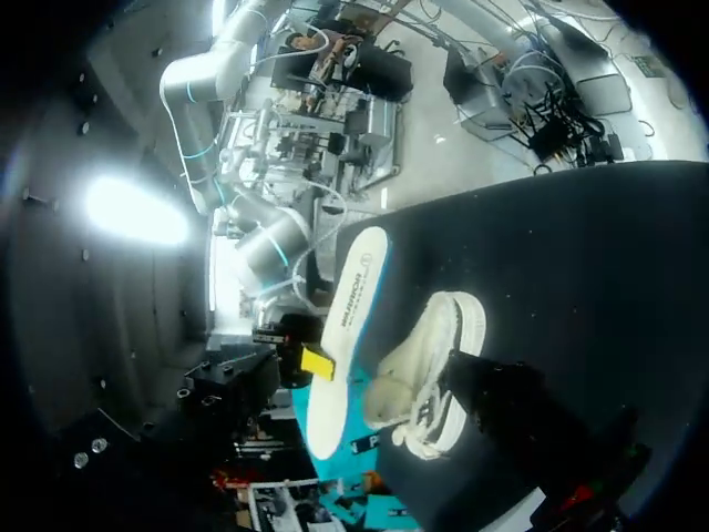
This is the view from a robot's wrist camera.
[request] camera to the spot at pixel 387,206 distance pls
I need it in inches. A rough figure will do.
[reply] 78 in.
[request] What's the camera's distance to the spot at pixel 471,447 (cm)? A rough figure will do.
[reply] Around 24 cm.
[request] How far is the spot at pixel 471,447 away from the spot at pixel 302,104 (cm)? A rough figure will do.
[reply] About 484 cm apart.
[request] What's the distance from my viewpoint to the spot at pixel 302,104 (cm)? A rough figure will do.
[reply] About 345 cm from the camera.
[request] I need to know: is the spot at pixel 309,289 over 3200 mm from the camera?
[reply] no
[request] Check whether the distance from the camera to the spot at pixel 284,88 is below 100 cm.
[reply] no
